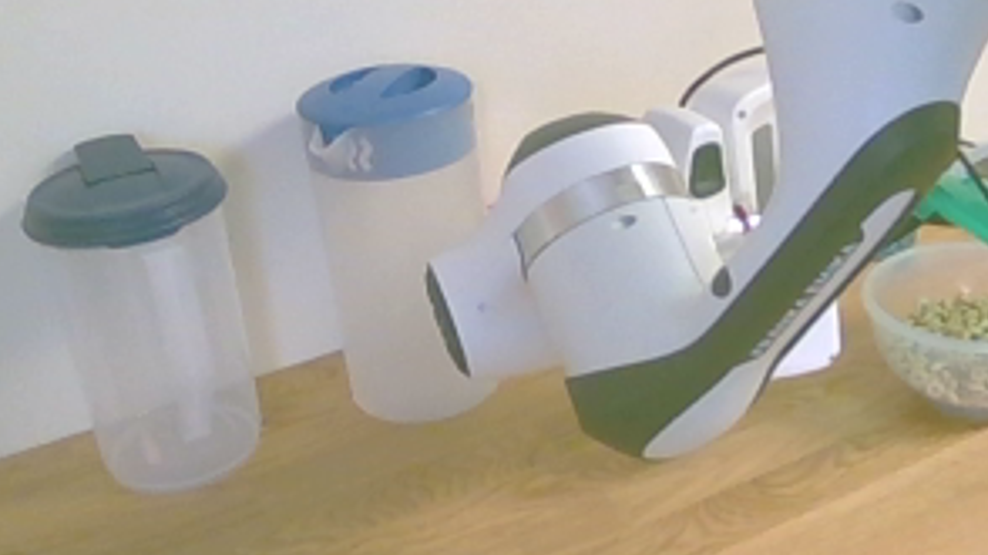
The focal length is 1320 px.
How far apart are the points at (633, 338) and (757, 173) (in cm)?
20.4
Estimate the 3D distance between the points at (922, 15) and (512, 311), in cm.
30.4
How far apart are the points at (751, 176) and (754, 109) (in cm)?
4.5
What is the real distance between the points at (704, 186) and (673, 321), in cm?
15.6
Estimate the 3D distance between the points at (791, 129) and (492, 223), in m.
0.22
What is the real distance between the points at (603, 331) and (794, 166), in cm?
14.6
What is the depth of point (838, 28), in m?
0.51
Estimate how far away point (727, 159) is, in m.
0.78
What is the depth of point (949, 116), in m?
0.54
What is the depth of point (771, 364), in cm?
63.4
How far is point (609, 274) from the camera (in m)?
0.65
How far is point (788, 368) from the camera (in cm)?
85.0
